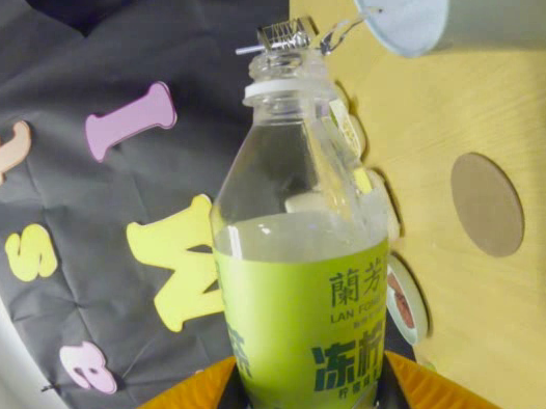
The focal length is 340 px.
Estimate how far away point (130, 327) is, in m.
0.81
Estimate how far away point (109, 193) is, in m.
0.77
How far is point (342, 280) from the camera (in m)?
0.10
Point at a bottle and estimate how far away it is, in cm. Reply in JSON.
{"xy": [297, 220], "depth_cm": 9.5}
